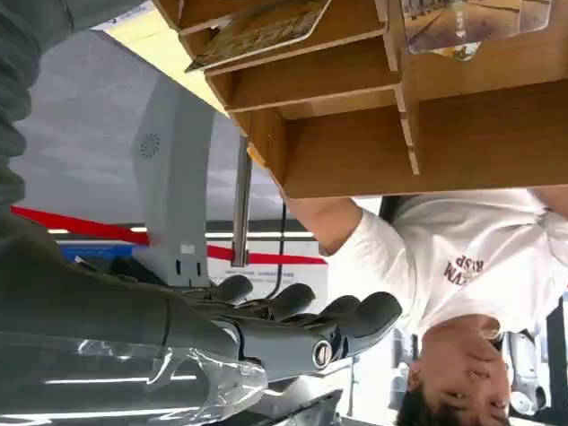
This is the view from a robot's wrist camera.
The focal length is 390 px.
Between pixel (x=409, y=306) and pixel (x=112, y=126), which is nearer the lens? Tell me briefly. Pixel (x=409, y=306) is nearer.
camera to pixel (x=479, y=46) longer than camera to pixel (x=158, y=165)? Yes or no? no
does the camera sit more than 10 cm from pixel (x=411, y=53)
Yes or no? yes
Pixel (x=518, y=302) — depth (centimeters)? Tell me briefly. I'd estimate 80.9 cm.
camera to pixel (x=204, y=129) distance pls
Answer in centimeters. Tell me briefly. 144.8 cm or so.
